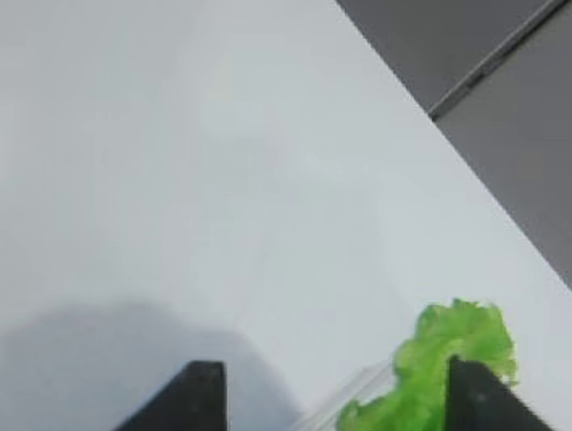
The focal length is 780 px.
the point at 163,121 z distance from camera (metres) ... 0.279
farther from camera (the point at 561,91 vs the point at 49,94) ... point at 561,91
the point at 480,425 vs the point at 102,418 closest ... point at 480,425
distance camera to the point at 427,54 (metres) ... 0.681
